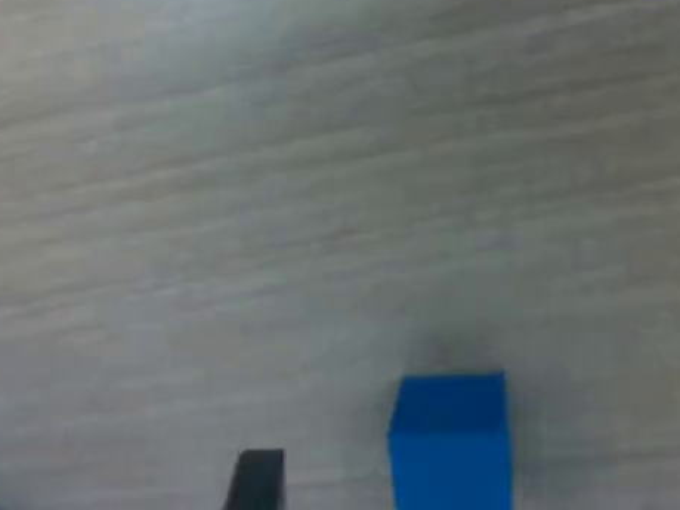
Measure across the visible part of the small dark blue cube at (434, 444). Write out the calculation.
Physical size ≈ 2.5 cm
Edges: (391, 446), (509, 441)
Size in the image = √((509 - 391)² + (446 - 441)²) = 118 px
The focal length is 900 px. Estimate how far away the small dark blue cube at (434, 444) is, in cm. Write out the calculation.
Depth = focal length · physical size / size in the image = 900 · 2.5 / 118 = 19.1 cm
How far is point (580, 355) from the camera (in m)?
0.216
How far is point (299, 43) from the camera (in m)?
0.211
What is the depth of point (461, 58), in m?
0.206
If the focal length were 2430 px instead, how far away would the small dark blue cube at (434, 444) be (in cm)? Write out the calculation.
Depth = focal length · physical size / size in the image = 2430 · 2.5 / 118 = 51.5 cm
